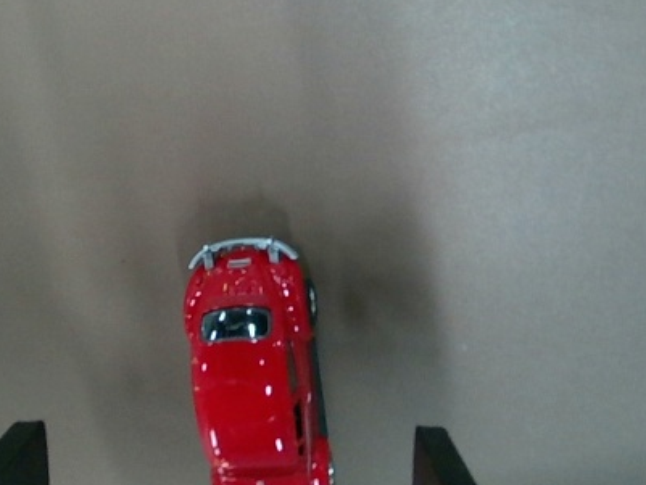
Operator: For the toy seen at 250,300, give the up-or-down offset from the gripper's boresight in the wrist image.
Robot: Up by 1 inch.
Operator: find the forward offset of the toy seen at 250,300 from the fingertips along the approach axis
Robot: About 2 inches.
